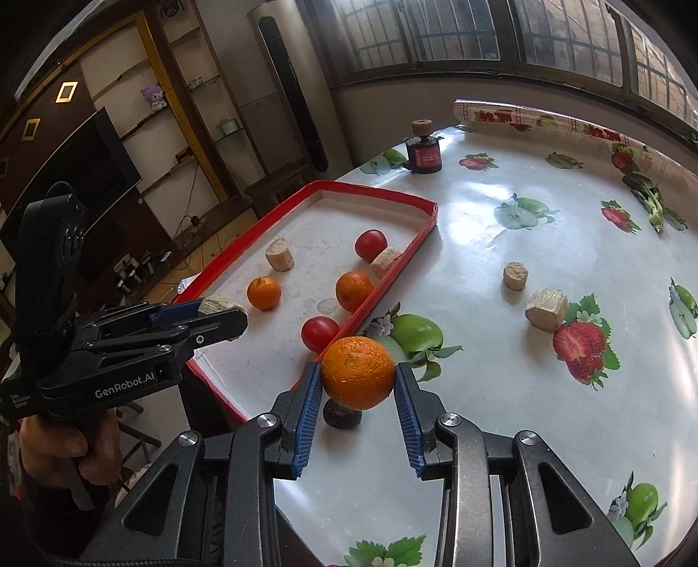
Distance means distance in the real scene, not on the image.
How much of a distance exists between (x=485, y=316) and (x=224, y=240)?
5.839ft

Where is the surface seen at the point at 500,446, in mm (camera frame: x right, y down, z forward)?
(46, 47, 67)

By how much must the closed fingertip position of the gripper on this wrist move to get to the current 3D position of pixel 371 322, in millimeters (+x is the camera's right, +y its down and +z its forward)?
(13, -16, 116)

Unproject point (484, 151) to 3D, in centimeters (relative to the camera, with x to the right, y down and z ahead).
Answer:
(25.9, -30.1, 43.7)

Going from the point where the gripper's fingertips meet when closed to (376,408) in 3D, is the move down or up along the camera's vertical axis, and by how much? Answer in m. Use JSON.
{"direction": "down", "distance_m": 0.045}

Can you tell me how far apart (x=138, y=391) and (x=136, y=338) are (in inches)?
1.15

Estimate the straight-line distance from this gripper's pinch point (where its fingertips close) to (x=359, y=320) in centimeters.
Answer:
9.7

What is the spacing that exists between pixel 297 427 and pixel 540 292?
0.673 ft

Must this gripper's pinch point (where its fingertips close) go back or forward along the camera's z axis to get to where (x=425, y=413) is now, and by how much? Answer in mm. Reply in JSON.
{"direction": "back", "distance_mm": 46}

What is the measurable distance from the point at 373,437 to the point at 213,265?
0.898 feet

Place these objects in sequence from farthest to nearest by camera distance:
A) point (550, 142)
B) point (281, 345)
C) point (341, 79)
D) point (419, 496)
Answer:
point (341, 79)
point (550, 142)
point (281, 345)
point (419, 496)

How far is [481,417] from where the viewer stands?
0.540 ft

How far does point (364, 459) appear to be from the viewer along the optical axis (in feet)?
0.552

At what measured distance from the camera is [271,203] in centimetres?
146.9

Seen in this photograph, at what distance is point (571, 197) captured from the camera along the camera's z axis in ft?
0.944

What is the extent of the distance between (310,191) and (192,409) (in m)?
0.341

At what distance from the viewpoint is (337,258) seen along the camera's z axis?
0.303m

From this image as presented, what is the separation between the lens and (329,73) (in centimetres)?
150.3

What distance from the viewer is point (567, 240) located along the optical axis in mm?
241

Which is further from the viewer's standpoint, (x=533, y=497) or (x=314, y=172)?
(x=314, y=172)

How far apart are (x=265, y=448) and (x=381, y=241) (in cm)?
23.6

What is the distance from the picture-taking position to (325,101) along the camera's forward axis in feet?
5.151

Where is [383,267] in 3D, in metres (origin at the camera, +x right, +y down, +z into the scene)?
(0.027, -0.032, 0.255)

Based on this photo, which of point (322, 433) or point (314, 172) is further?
point (314, 172)

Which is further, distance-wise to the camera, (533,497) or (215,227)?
(215,227)

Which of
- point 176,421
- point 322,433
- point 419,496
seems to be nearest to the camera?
point 419,496

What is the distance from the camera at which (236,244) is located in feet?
1.061
